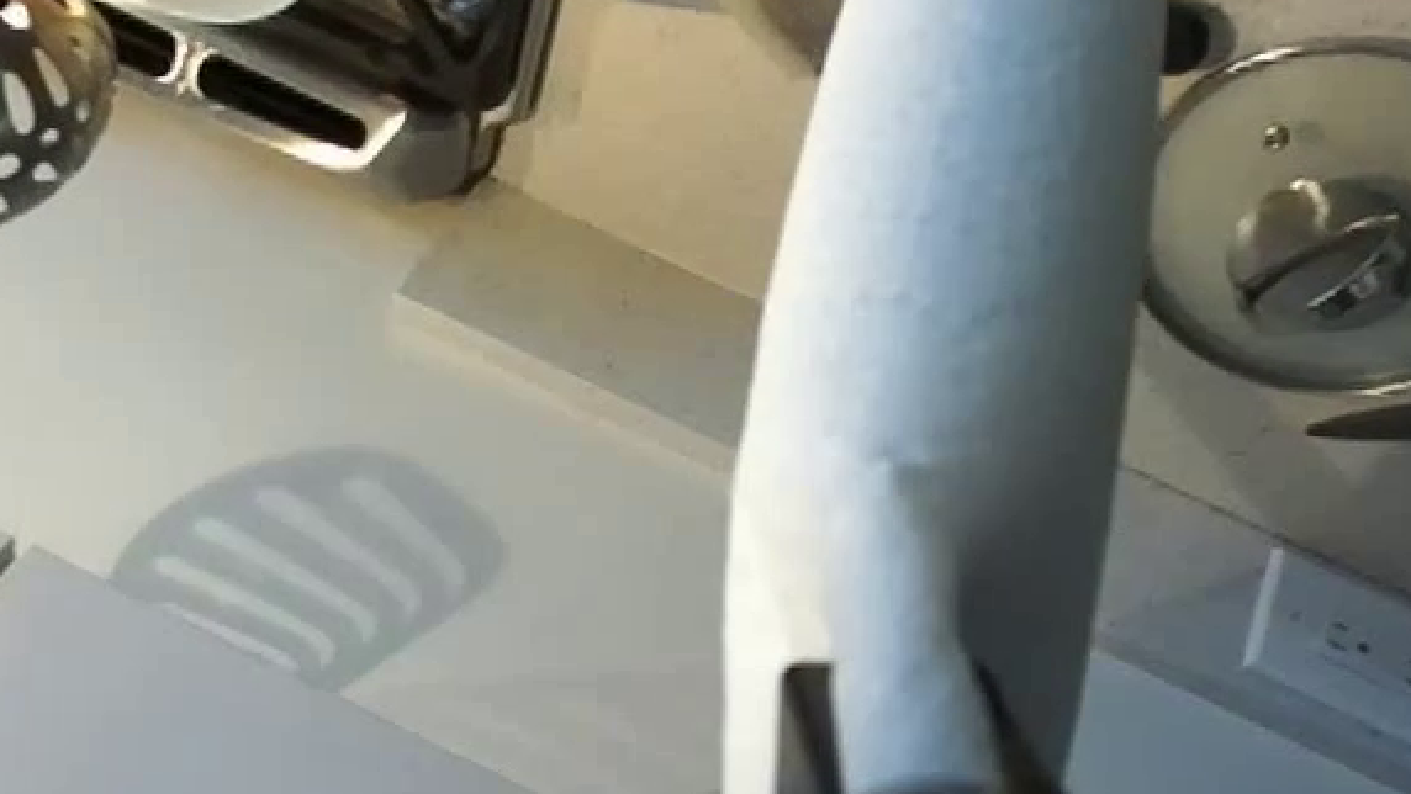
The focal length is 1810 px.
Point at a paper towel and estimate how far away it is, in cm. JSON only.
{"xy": [926, 462], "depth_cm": 17.3}
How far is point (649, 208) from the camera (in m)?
0.898
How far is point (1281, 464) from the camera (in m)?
0.853
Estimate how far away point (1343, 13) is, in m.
0.696
